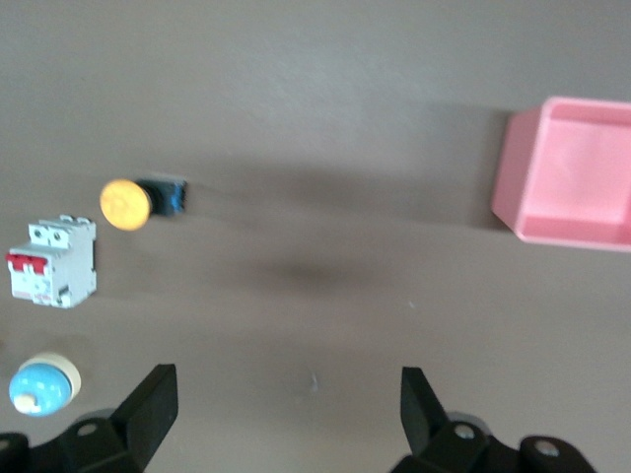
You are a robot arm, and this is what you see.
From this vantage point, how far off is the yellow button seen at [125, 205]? 11.6 inches.
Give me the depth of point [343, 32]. 13.1 inches.
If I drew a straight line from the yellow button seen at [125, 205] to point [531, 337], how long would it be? 16.3 inches.
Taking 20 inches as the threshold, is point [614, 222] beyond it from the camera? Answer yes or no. No.
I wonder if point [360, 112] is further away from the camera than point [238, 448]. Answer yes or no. No.
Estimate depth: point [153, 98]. 13.8 inches.
